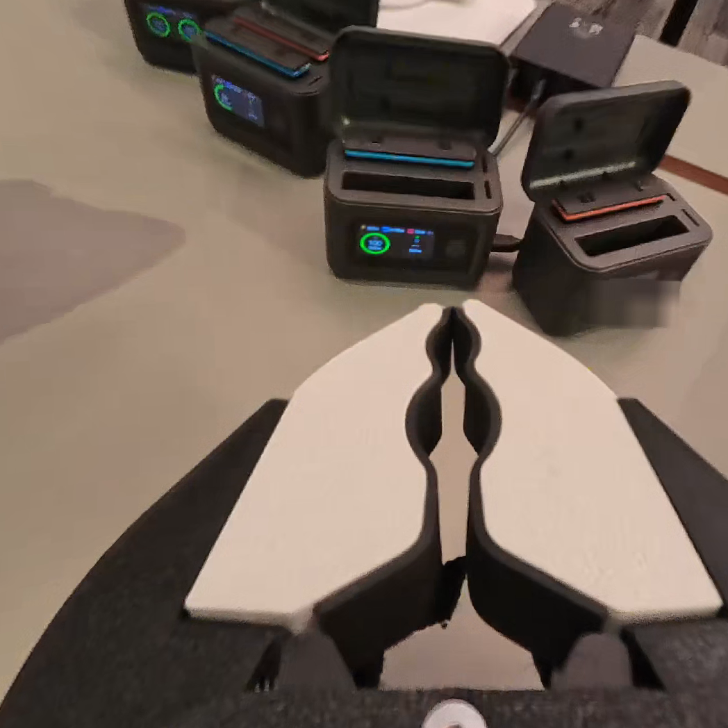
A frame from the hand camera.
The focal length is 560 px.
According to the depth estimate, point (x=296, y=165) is 304 millimeters from the camera.
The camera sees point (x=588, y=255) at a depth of 234 millimeters.
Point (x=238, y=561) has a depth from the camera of 73 millimeters.
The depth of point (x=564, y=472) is 78 millimeters.
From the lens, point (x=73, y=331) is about 251 millimeters away.
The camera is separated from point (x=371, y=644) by 74 millimeters.
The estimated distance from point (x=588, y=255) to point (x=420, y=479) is 191 millimeters.
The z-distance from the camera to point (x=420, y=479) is 80 millimeters.
